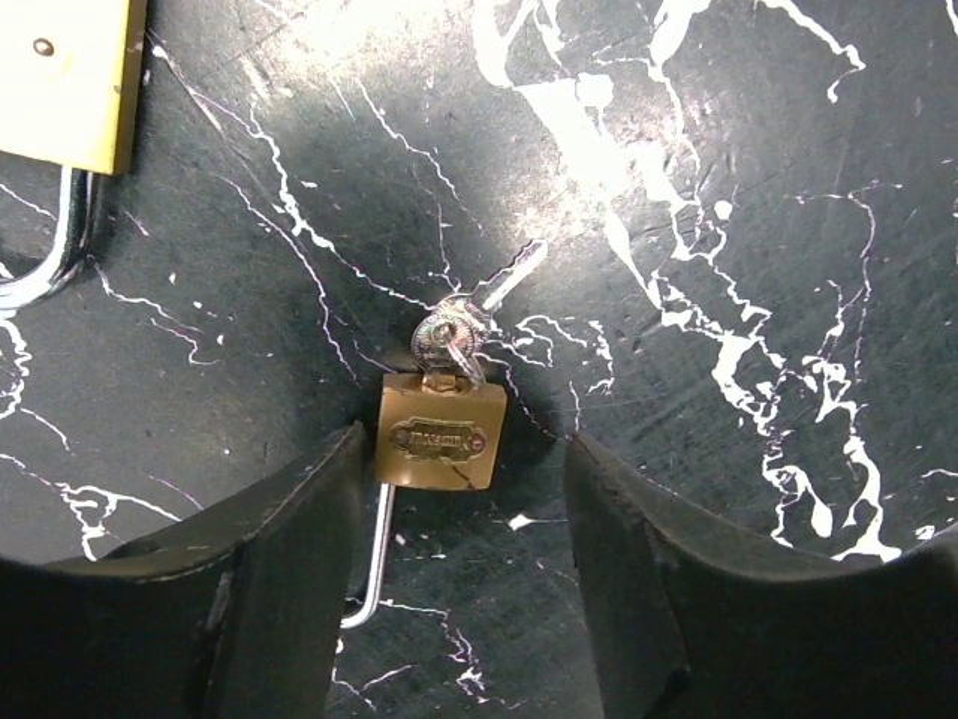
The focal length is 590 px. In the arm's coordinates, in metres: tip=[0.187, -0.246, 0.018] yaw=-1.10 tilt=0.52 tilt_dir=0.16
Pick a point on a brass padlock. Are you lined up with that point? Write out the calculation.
Brass padlock: pixel (440, 423)
Spot straight below the gripper: (460, 438)
Gap right in the picture ≈ -0.006 m
Gap up in the picture ≈ 0.009 m
Picture right, in the arm's axes = (cos(yaw), sin(yaw)) = (cos(-1.10), sin(-1.10)) = (0.454, -0.891)
Picture up, in the arm's axes = (-sin(yaw), cos(yaw)) = (0.891, 0.454)
Move = gap right * picture right + gap up * picture up = -0.006 * (0.454, -0.891) + 0.009 * (0.891, 0.454) = (0.005, 0.009) m
Goal = tip + move = (0.187, -0.246) + (0.005, 0.009) = (0.192, -0.237) m
Length of the move = sqrt(0.005^2 + 0.009^2) = 0.010 m
Lined up (within 0.02 m)? 0.010 < 0.02, so yes
